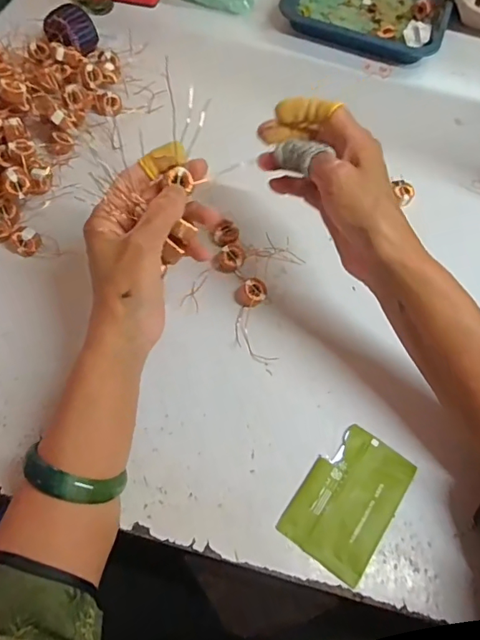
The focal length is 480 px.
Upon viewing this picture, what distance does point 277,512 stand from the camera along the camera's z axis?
35.7 cm

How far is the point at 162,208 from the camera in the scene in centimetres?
32.9

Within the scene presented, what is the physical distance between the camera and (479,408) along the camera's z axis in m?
0.331

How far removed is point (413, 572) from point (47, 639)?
9.75 inches

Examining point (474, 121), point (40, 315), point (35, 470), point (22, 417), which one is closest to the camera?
point (35, 470)

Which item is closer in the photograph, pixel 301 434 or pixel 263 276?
pixel 301 434

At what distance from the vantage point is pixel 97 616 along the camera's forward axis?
32.7cm

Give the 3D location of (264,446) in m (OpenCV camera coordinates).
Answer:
(0.020, 0.100, 0.381)

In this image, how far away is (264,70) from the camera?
23.88 inches

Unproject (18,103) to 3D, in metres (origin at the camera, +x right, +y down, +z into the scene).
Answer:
(-0.218, -0.213, 0.474)

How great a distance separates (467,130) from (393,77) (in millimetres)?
125

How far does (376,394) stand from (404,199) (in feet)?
0.730

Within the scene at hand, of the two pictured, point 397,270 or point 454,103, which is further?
point 454,103

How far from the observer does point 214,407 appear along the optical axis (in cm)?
39.4

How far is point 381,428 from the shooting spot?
0.396 meters

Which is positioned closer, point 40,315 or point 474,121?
point 40,315

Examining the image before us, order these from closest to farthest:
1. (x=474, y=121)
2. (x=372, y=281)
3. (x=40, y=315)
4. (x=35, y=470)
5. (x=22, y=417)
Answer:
1. (x=35, y=470)
2. (x=372, y=281)
3. (x=22, y=417)
4. (x=40, y=315)
5. (x=474, y=121)

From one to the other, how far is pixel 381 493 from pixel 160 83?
1.630 ft

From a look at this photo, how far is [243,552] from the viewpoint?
0.344 meters

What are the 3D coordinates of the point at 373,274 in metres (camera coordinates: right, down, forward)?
(0.092, -0.031, 0.333)

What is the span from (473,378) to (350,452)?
110 millimetres

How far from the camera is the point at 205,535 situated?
347 mm

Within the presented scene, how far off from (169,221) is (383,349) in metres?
0.216
